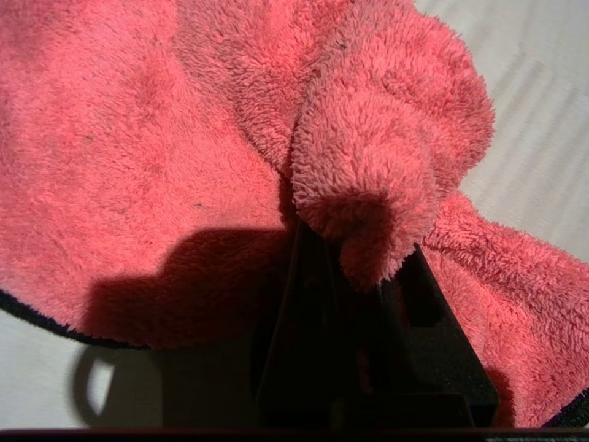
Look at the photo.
What's the as-the-crow-flies distance from the surface at (99, 353) to the surface at (188, 390), in inches?
=> Somewhere around 1.2 in.
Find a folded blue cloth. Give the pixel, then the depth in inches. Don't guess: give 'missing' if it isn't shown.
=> missing
